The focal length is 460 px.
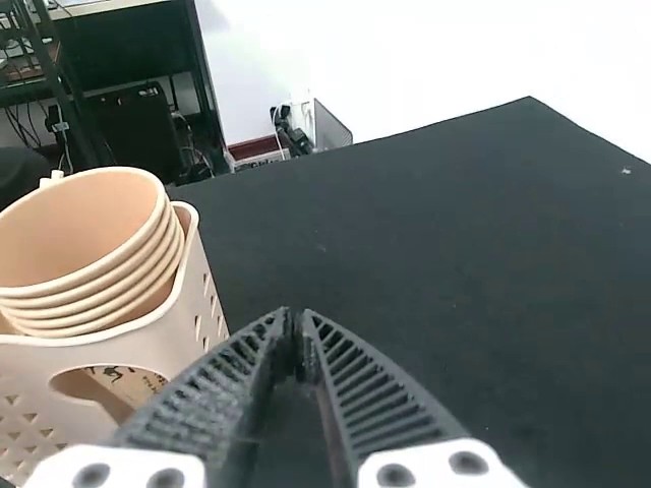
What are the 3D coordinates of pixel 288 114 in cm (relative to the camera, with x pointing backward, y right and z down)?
(-154.9, -16.1, -43.9)

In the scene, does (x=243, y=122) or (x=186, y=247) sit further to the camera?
(x=243, y=122)

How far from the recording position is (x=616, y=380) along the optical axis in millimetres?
309

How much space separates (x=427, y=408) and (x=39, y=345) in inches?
6.10

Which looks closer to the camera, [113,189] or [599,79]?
[113,189]

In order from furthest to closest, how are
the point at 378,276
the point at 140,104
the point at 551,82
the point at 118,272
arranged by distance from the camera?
the point at 140,104 > the point at 551,82 > the point at 378,276 > the point at 118,272

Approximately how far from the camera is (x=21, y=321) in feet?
0.562

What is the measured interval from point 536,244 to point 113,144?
1471mm

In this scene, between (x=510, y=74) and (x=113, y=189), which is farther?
(x=510, y=74)

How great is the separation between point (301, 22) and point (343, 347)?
4.322 feet

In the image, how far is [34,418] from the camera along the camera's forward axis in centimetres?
21.7

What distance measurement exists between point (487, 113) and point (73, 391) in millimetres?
536

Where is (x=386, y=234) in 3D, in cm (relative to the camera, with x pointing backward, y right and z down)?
(-43.1, 4.7, -1.0)

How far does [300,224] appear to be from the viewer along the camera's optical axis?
44.9cm

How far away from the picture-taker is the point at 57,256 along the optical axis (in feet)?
0.701

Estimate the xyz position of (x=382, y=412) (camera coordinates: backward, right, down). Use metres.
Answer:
(-0.092, 0.009, 0.034)

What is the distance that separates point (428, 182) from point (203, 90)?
4.632 ft

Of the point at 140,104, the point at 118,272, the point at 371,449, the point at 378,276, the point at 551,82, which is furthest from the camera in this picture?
the point at 140,104

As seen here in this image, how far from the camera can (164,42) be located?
154.8 cm

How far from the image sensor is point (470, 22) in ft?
2.259

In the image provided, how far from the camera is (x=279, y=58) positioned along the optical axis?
1.586 metres

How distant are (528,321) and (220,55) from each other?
4.851 ft

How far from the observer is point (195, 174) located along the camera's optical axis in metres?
1.524
